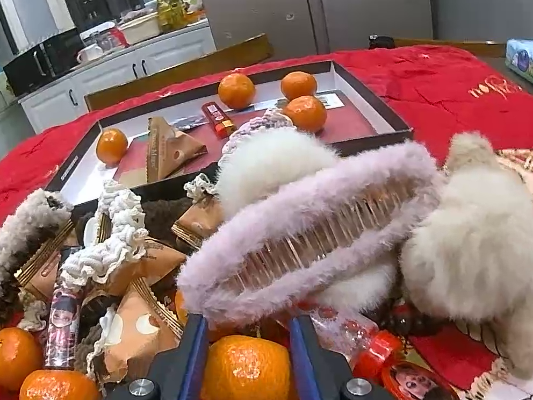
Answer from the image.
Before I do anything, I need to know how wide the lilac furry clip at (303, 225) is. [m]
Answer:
0.044 metres
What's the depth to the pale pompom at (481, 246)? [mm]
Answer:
92 millimetres
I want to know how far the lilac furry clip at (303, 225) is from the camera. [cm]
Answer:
12.8 centimetres
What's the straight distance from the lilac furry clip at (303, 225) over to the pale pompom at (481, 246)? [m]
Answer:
0.068 metres
